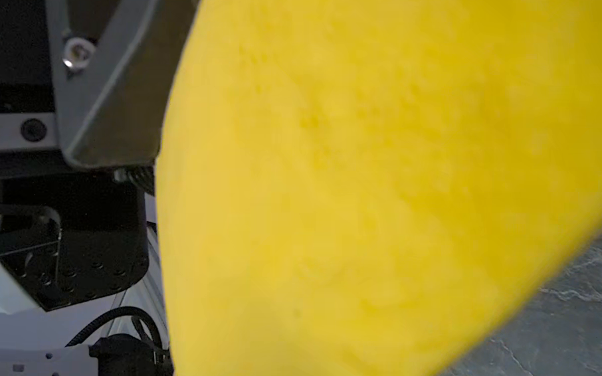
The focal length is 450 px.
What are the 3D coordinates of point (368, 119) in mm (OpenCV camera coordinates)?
(8, -7, 50)

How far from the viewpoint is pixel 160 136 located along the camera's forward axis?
0.099m

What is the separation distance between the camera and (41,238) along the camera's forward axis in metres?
0.215

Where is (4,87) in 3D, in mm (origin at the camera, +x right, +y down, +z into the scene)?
(-73, -23, 108)

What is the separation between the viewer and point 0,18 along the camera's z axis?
106mm

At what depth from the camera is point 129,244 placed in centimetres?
22.1

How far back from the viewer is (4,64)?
0.107 m

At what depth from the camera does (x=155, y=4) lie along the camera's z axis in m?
0.070

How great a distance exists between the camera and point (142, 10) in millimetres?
72

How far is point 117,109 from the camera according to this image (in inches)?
3.55

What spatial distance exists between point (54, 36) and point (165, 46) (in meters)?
0.040

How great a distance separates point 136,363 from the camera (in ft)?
1.428

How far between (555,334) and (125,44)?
0.293 metres

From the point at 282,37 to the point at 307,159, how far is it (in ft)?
0.048

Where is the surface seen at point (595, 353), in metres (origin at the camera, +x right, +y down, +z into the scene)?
(0.169, 0.088, 0.261)
